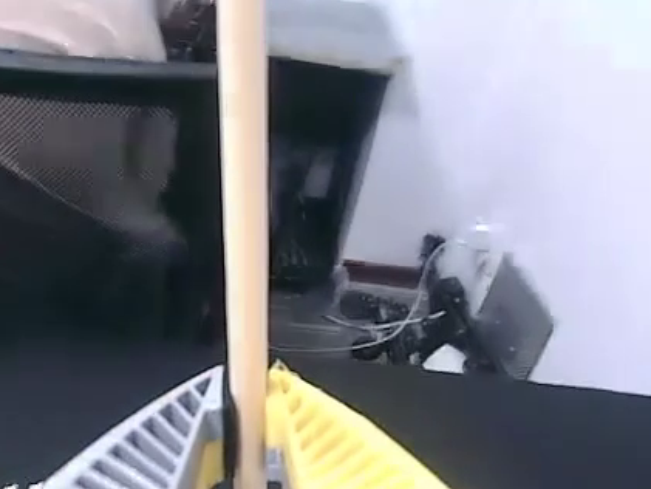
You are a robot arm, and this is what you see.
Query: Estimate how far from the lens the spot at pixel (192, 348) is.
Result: I'd say 1.9ft.
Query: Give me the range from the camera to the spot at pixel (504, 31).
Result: Close to 5.7ft.
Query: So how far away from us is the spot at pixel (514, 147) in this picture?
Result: 5.5ft from the camera.
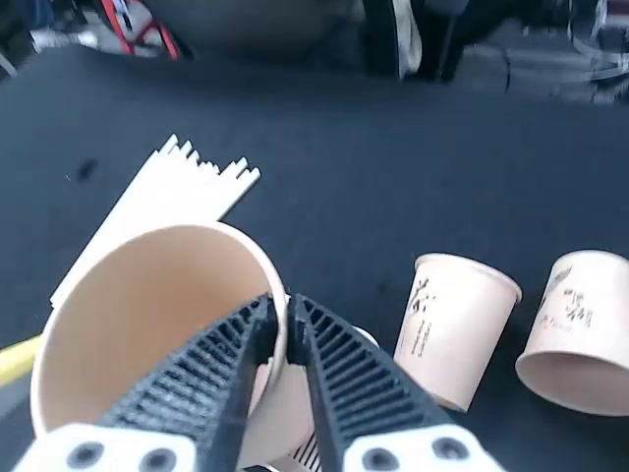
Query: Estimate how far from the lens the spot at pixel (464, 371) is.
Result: I'd say 0.9ft.
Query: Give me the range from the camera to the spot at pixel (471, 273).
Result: Close to 0.9ft.
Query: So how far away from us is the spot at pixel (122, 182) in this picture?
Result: 1.6ft from the camera.
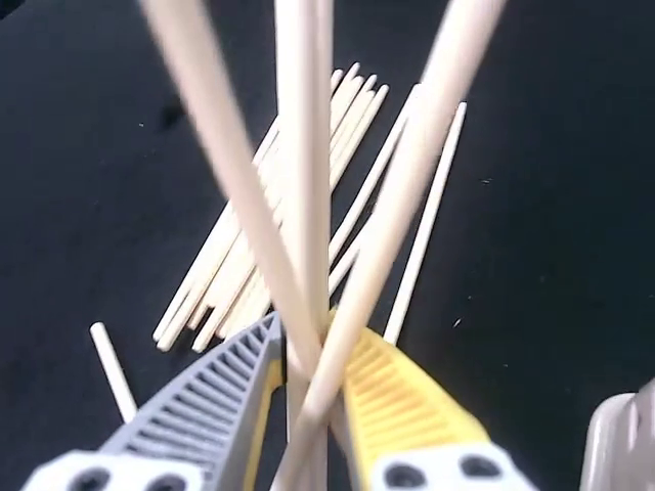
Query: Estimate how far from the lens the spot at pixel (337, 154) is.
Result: I'd say 0.9ft.
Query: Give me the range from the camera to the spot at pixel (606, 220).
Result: Close to 0.7ft.
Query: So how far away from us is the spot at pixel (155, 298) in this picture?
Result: 0.8ft from the camera.
